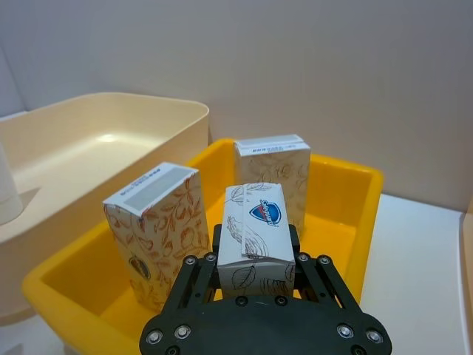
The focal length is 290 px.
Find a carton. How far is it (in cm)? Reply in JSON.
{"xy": [155, 214], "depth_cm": 17.9}
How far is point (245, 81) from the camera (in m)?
0.39
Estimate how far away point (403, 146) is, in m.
0.33
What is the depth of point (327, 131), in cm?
36.7
